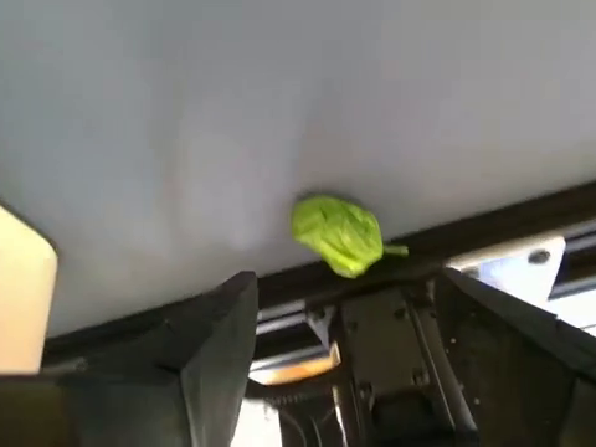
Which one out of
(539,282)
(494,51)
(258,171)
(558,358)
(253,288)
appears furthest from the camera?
(539,282)

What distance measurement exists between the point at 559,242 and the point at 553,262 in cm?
1.3

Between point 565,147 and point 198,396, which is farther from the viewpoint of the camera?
point 565,147

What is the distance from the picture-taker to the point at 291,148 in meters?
0.15

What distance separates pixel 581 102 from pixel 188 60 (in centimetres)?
14.3

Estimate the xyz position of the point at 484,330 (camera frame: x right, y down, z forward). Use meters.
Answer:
(0.037, 0.021, 0.078)

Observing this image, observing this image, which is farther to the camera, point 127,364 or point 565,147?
point 565,147

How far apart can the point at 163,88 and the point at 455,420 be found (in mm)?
153

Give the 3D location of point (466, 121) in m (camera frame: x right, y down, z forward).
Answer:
(0.064, -0.039, 0.152)

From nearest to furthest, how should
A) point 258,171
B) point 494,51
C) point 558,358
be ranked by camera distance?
point 558,358 < point 494,51 < point 258,171

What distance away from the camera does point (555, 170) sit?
0.17 m

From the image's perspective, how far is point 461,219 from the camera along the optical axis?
0.18 metres

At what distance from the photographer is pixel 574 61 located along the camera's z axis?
137 mm

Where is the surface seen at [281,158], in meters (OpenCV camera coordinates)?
(-0.006, -0.025, 0.157)

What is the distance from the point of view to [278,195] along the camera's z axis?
0.17m

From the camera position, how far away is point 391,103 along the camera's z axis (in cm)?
14.3

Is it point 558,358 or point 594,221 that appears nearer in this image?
point 558,358

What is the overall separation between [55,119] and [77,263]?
0.08 m

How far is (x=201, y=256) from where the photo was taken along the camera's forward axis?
0.648ft

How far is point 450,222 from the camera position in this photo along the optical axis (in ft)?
0.60

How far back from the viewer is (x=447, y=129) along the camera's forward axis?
0.15m

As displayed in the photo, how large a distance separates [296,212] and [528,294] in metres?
0.13

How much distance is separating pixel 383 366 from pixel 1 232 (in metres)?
0.15
